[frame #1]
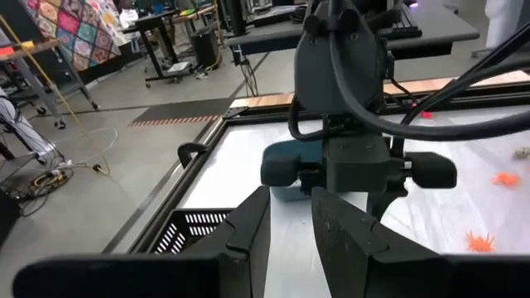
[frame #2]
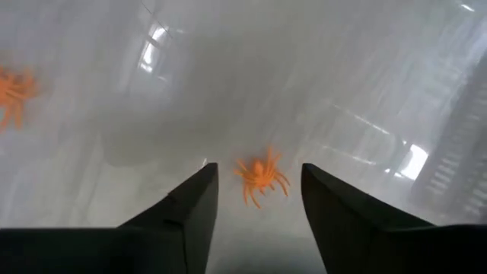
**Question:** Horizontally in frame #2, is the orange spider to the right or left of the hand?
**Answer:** Left.

